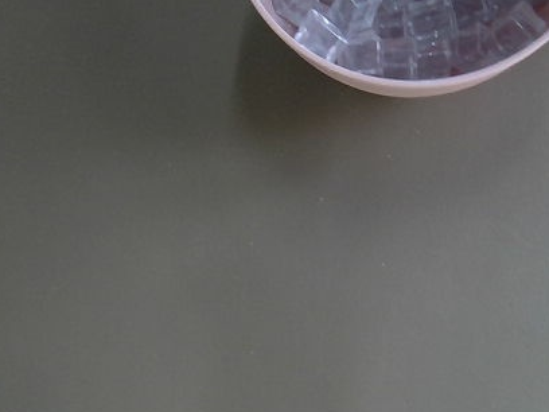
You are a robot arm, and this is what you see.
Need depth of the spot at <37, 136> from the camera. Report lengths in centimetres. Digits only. 43
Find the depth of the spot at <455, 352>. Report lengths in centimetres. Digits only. 37
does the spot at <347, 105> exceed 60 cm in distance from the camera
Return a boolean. False
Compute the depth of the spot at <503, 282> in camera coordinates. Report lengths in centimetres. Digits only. 37
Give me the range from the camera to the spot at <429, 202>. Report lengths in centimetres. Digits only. 39
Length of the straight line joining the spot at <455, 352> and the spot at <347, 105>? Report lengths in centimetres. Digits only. 17
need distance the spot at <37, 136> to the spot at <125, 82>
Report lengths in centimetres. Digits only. 7
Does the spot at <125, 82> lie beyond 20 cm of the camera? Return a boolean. True
